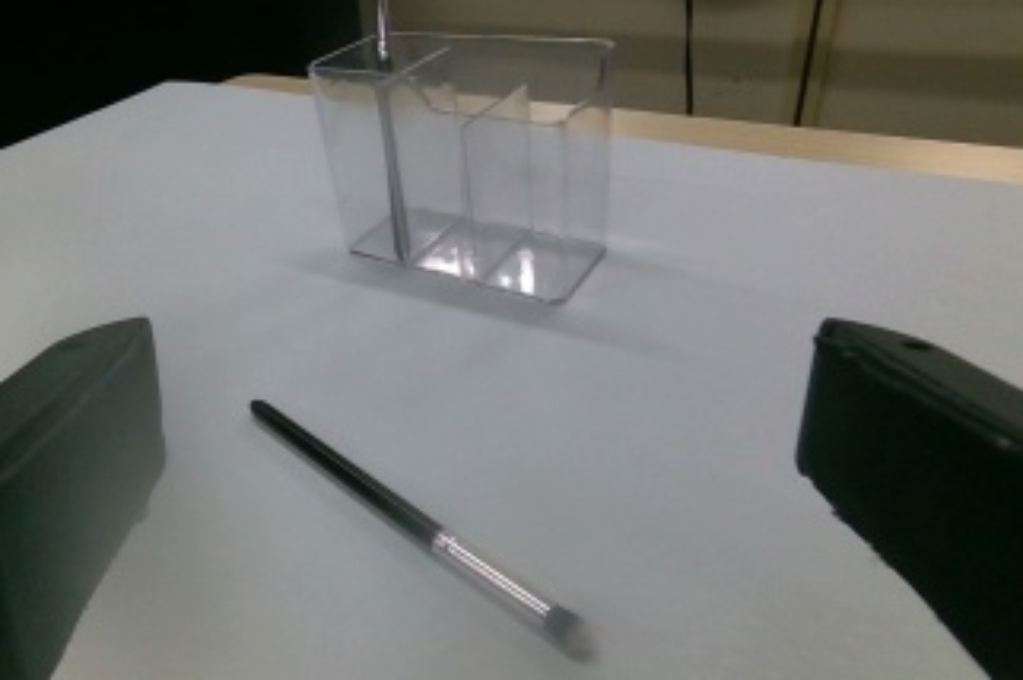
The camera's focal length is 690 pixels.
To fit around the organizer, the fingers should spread 0.13 m.
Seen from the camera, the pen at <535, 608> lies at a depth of 0.19 m.
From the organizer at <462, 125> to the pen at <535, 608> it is 0.18 m.
